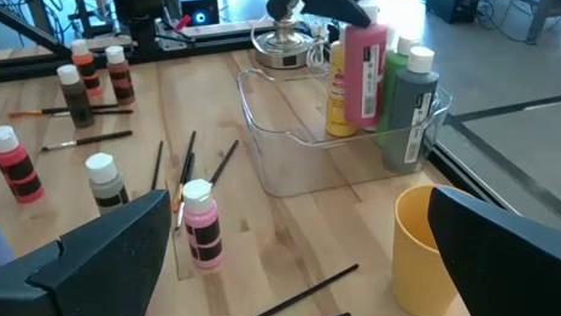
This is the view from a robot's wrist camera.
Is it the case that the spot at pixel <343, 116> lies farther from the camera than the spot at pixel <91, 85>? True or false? false
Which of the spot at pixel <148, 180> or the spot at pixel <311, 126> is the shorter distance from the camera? The spot at pixel <148, 180> is closest.
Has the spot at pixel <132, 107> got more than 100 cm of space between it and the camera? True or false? false
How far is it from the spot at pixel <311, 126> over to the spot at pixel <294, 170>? Roughly 17.5 cm.
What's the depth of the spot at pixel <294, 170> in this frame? Roughly 47.3 cm.
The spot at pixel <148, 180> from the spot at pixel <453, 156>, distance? Roughly 41.5 cm.
